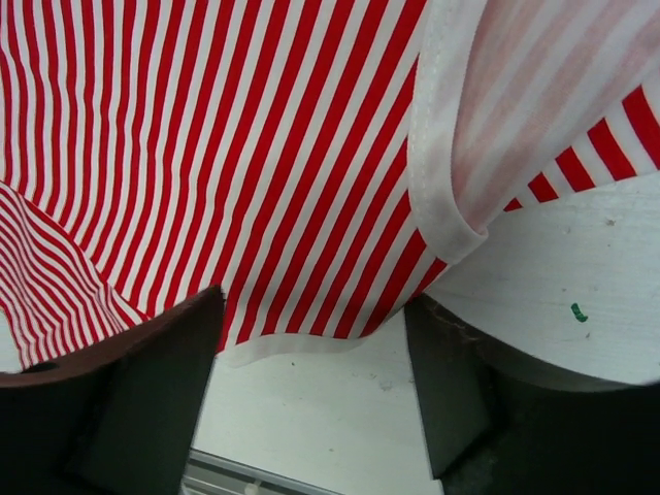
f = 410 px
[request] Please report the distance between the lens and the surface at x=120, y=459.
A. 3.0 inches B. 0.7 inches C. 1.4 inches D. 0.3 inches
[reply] A.
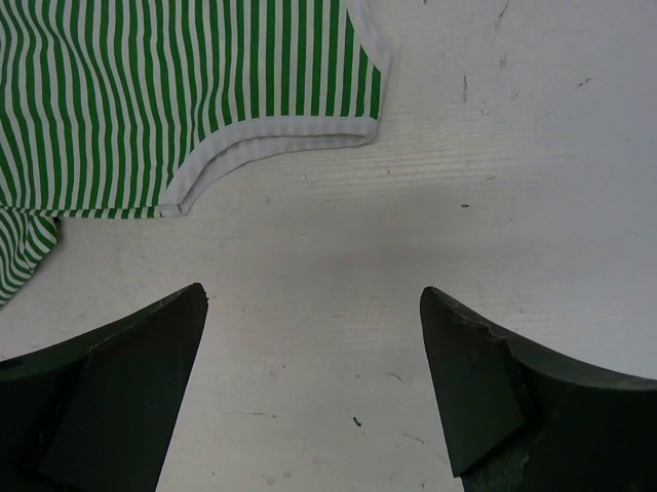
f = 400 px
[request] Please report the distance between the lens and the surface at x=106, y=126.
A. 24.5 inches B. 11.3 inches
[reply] B.
